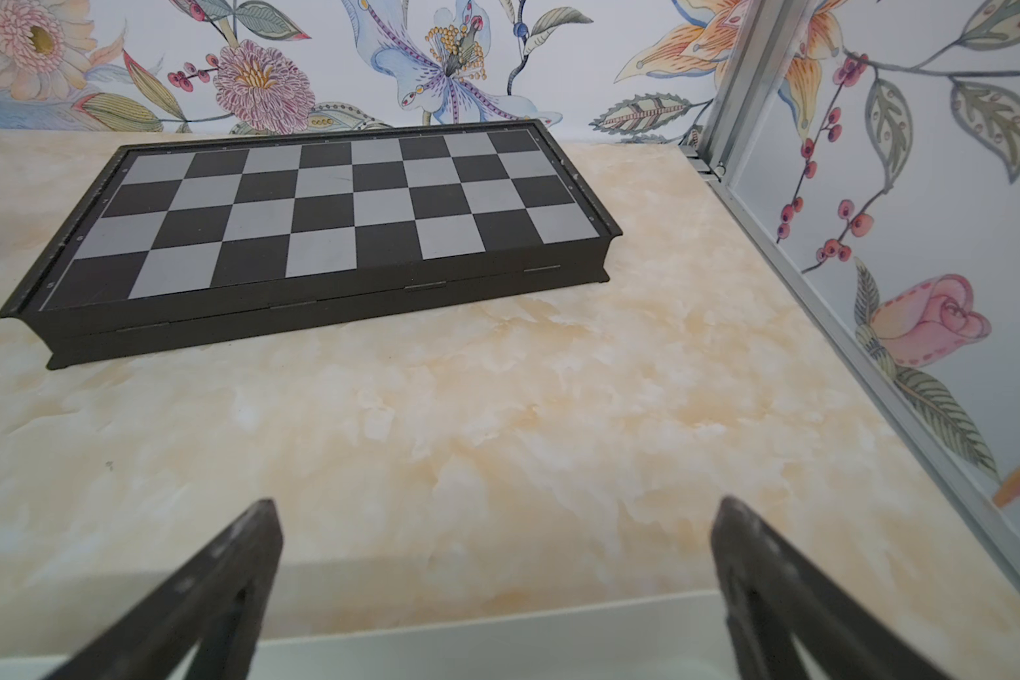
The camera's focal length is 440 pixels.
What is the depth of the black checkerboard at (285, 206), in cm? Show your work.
Real size ≈ 29.7 cm
Edge pixels: (76, 234), (562, 171)
Size in pixels = √((562 − 76)² + (234 − 171)²) = 490 px
Distance from the camera = focal length × real size / size in pixels = 440 × 29.7 / 490 = 26.7 cm
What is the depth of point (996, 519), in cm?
24.9
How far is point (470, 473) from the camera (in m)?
0.201
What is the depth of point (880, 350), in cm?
32.1
